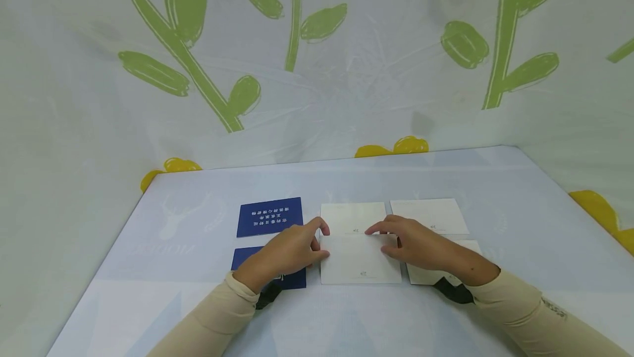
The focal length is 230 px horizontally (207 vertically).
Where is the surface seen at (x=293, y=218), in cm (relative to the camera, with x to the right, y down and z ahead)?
(-5.5, 9.9, 51.0)

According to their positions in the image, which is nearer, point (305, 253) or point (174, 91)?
point (305, 253)

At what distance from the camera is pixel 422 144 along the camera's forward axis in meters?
0.624

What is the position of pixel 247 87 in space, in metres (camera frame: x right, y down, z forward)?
(-0.150, -0.211, 0.491)

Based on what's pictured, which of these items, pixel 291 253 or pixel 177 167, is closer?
pixel 291 253

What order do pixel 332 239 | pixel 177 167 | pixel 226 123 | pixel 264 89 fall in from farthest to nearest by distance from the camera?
pixel 177 167
pixel 226 123
pixel 264 89
pixel 332 239

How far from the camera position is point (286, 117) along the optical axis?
0.544 meters

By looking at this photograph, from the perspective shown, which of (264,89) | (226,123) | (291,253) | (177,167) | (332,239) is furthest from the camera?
(177,167)

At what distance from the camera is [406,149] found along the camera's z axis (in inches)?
24.88

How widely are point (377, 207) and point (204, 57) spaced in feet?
1.579

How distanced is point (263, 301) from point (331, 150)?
1.328 feet

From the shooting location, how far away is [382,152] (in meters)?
0.632

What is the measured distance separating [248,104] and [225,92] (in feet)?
0.166

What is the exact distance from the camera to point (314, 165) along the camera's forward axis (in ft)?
2.045

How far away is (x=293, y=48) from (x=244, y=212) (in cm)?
39.2

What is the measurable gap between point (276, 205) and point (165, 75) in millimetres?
367

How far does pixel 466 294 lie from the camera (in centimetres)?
36.1

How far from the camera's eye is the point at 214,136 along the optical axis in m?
0.567

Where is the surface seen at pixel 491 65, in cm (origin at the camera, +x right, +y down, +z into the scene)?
(36.3, -26.1, 48.8)

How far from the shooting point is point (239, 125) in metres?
0.550

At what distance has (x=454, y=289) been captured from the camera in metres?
0.365

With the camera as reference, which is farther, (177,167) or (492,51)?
(177,167)

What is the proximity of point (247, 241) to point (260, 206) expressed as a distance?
0.096m
